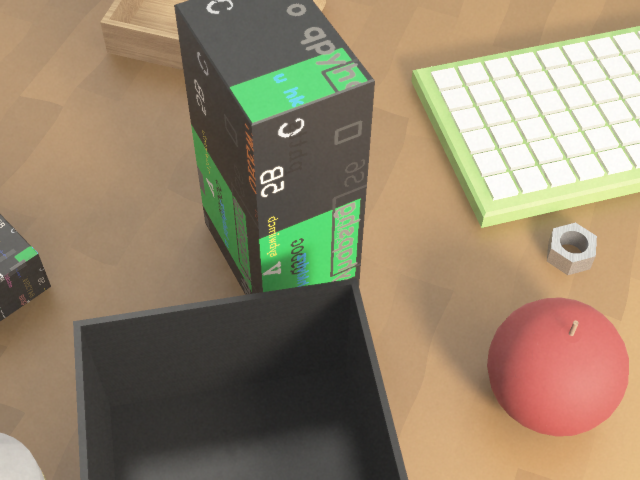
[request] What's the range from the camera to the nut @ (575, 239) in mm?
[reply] 574
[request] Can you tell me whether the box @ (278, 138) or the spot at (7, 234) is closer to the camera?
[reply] box @ (278, 138)
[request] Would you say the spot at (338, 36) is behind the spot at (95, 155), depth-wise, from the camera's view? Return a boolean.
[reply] False
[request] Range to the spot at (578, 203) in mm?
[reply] 593
